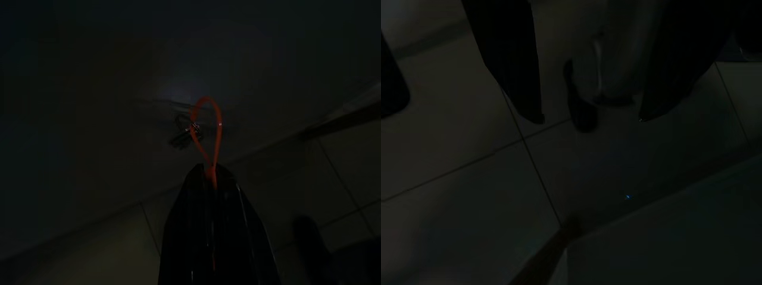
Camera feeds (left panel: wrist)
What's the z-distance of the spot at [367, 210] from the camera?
687 mm
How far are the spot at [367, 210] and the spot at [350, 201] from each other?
53 mm
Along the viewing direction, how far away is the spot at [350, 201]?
694 mm
